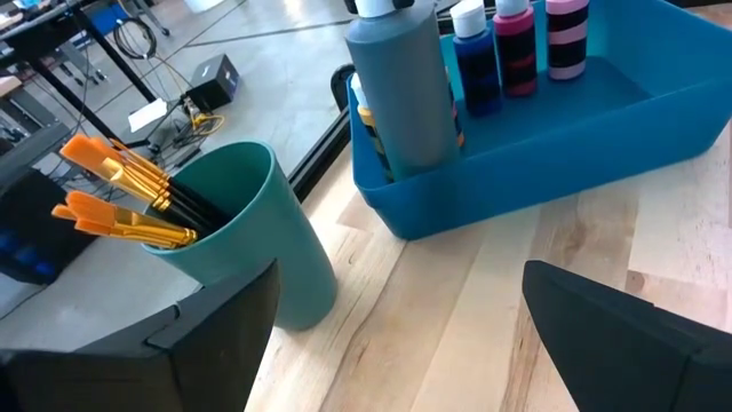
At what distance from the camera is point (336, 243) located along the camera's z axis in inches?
12.45

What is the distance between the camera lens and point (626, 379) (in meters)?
0.070

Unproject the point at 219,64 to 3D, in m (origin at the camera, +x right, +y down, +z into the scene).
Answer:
(-1.190, -1.147, 2.917)

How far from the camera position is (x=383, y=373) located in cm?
22.8

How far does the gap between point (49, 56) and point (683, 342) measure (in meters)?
3.225

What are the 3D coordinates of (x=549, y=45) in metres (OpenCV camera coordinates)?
(0.166, -0.151, 0.339)

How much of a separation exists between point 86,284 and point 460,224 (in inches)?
90.55

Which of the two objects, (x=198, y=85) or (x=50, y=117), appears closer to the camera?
(x=50, y=117)

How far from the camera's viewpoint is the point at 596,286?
8.5cm

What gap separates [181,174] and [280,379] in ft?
0.493

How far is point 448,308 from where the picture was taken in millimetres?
242

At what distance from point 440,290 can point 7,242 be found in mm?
2458

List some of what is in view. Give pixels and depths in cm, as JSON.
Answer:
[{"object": "tall grey-blue bottle", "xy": [400, 85], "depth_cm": 20.1}]

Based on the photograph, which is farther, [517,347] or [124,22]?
[124,22]

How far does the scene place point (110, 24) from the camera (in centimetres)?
267.6

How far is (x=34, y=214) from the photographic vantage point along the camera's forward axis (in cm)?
192.1

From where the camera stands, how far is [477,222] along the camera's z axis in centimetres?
28.0

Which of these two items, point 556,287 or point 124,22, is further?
point 124,22
